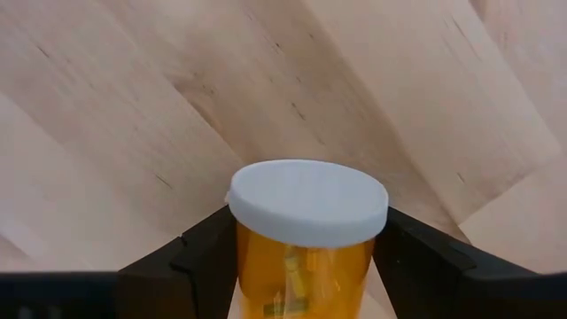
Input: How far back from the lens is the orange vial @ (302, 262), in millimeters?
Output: 74 millimeters
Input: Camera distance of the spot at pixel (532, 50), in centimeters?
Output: 9.5 centimeters
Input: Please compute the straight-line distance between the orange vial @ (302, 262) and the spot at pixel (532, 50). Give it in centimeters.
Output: 10.3 centimeters
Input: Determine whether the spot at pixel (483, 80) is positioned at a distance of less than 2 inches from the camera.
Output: nope
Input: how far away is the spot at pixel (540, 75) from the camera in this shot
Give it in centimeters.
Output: 9.7 centimeters
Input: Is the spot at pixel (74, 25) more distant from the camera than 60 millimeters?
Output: yep
